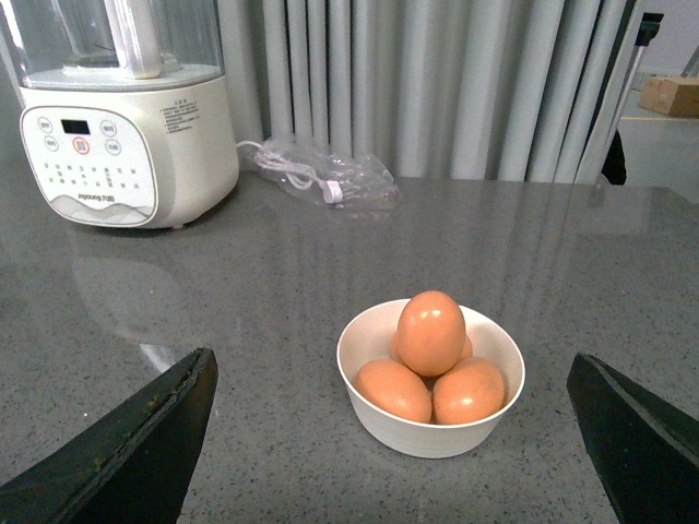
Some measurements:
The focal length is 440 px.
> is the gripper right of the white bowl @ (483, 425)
no
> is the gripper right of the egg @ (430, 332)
no
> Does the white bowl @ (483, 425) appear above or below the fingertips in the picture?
below
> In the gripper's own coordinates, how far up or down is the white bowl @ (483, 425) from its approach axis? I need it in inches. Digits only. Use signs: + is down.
+4.9
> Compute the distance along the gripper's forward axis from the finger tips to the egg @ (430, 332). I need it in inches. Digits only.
5.1
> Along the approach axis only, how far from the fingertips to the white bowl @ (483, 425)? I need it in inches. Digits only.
3.5
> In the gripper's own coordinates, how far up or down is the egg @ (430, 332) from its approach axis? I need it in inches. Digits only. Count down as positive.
+3.7
